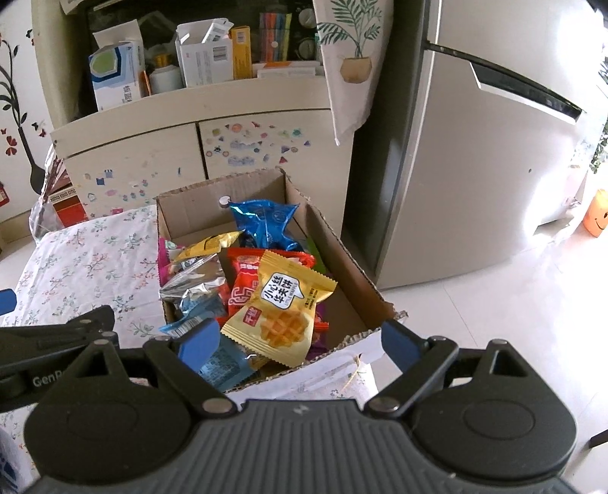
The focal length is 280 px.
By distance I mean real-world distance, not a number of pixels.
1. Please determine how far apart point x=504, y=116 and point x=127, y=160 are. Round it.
66 cm.
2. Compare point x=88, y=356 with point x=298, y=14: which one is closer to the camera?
Point x=88, y=356.
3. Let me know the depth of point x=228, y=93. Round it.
37 cm.
